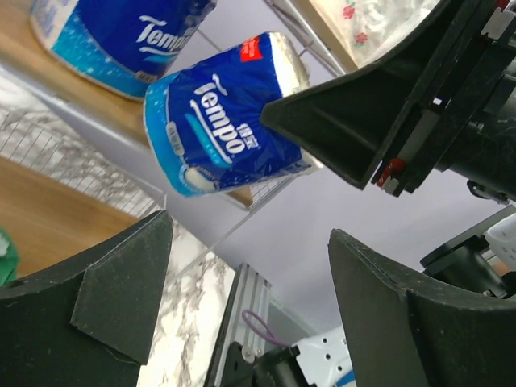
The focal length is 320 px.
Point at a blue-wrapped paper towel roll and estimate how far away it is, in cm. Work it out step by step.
Position in the image: (210, 141)
Endpoints: (216, 54), (245, 184)
Apparent span = √((245 − 216)² + (184 − 54)²) = 133 px
Actual span ≈ 9.3 cm
Distance from the camera = focal length × actual span ÷ apparent span = 320 × 9.3 ÷ 133 = 22.4 cm
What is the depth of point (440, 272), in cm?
37.4
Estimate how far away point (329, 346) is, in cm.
38.6
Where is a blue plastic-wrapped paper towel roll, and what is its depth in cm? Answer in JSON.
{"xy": [121, 43], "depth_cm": 24.1}
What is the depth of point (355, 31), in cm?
24.9
